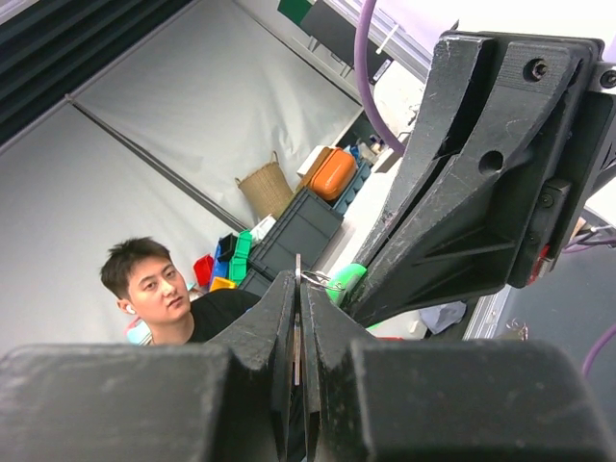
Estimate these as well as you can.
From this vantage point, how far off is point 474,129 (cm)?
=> 14.0cm
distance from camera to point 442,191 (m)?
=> 0.142m
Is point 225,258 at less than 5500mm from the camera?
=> yes
